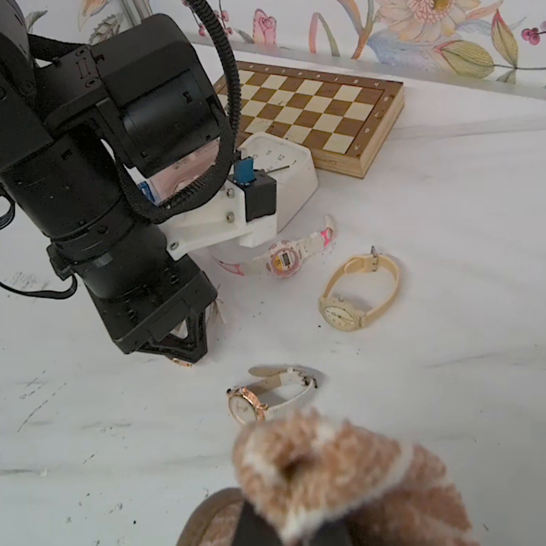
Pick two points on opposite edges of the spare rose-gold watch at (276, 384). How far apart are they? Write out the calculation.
Actual span ≈ 6.3 cm
Edge pixels: (230, 412), (302, 370)
Span in the image = sqrt((302 - 230)^2 + (412 - 370)^2) = 83 px
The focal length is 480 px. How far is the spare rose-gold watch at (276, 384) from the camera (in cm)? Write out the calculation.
Distance from the camera = focal length * actual span / span in the image = 480 * 6.3 / 83 = 36.4 cm
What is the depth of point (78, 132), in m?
0.24
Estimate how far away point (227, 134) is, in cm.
26.0
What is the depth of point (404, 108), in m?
0.56
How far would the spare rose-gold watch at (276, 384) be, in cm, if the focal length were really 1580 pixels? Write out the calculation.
Distance from the camera = focal length * actual span / span in the image = 1580 * 6.3 / 83 = 119.9 cm
